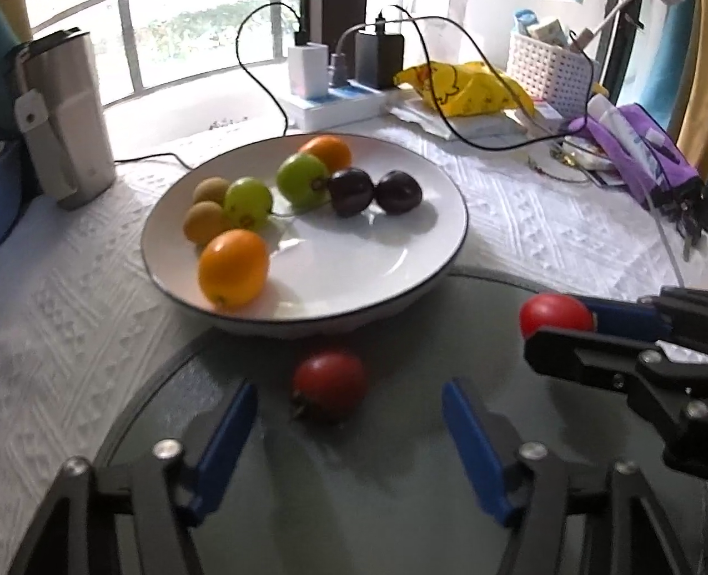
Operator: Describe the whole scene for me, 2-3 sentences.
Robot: A white dish with a dark rim holds orange, green, brown and dark purple fruits on a table with a white textured cloth. In front of it, a small red fruit sits on a dark round surface between the open gripper fingers, while another gripper at the right holds a second red fruit. Behind are a metal tumbler, a power strip with chargers, a yellow bag, a white basket and a purple pouch near a window.
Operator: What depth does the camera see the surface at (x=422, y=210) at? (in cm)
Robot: 19.6
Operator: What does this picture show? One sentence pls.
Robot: Robot grippers working around a dish of small colourful fruits on a table by a window, with one red fruit on the dark surface and another held in a gripper.
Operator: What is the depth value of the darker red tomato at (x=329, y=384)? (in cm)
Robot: 10.9
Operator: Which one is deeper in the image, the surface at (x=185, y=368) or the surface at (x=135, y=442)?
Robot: surface at (x=185, y=368)
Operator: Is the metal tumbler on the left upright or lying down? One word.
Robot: Upright
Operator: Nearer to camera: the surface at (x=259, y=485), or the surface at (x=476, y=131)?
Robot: surface at (x=259, y=485)
